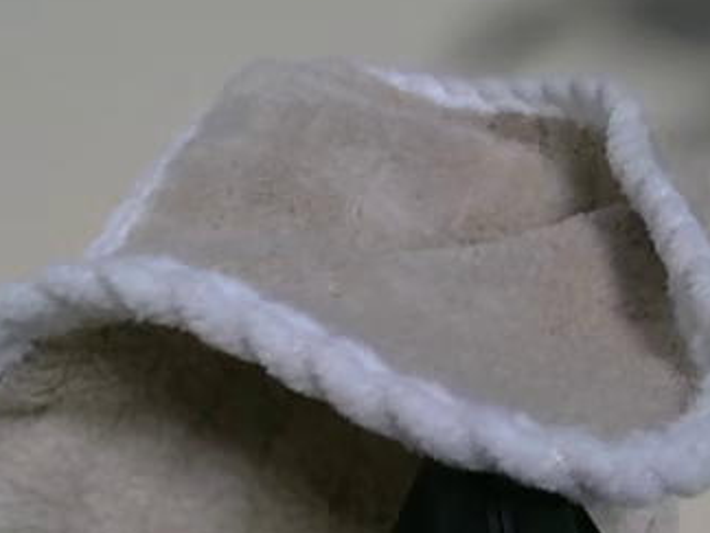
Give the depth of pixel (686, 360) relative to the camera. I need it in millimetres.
about 116 millimetres
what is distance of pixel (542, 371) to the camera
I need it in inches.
about 4.3 inches
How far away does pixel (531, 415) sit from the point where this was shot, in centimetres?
about 9.4 centimetres
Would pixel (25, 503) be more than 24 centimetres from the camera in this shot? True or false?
false
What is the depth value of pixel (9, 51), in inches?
about 13.0 inches
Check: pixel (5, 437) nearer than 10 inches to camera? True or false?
true
